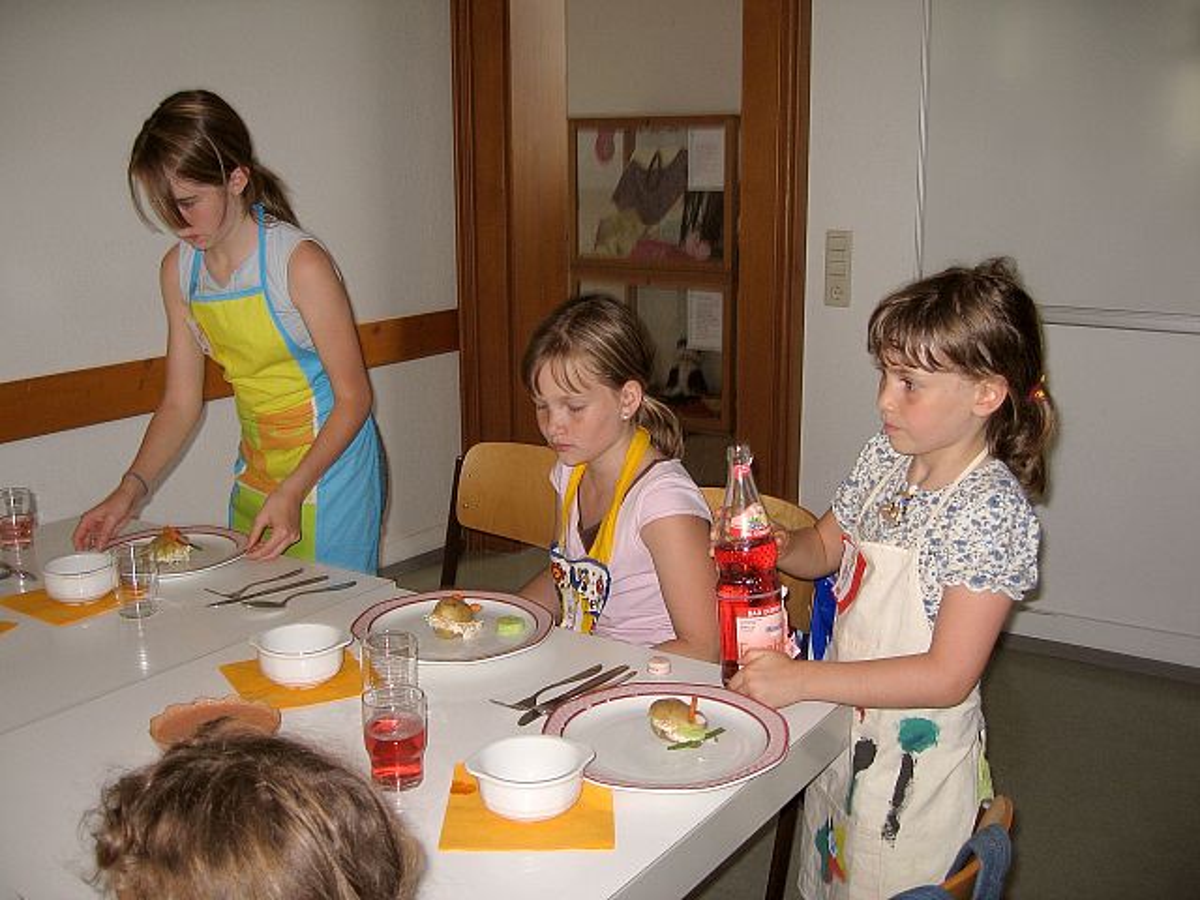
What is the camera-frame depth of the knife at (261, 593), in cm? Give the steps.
Edges: (208, 604), (329, 578)
Physical span across the line of sight ≈ 19.4 cm
Apparent span = sqrt((329 - 208)^2 + (604 - 578)^2) = 124 px
Focal length ≈ 1310 px
Distance = focal length * physical span / apparent span = 1310 * 19.4 / 124 = 205.0 cm
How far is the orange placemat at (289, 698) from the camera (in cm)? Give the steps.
Edges: (229, 686), (361, 678)
Physical span across the line of sight ≈ 17.2 cm
Apparent span = sqrt((361 - 229)^2 + (686 - 678)^2) = 132 px
Distance = focal length * physical span / apparent span = 1310 * 17.2 / 132 = 170.7 cm
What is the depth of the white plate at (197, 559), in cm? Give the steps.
Edges: (110, 547), (244, 541)
Physical span across the line of sight ≈ 23.2 cm
Apparent span = sqrt((244 - 110)^2 + (547 - 541)^2) = 134 px
Distance = focal length * physical span / apparent span = 1310 * 23.2 / 134 = 226.8 cm
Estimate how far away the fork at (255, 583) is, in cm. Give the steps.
Edges: (207, 593), (304, 571)
Physical span across the line of sight ≈ 15.8 cm
Apparent span = sqrt((304 - 207)^2 + (593 - 571)^2) = 99 px
Distance = focal length * physical span / apparent span = 1310 * 15.8 / 99 = 209.1 cm
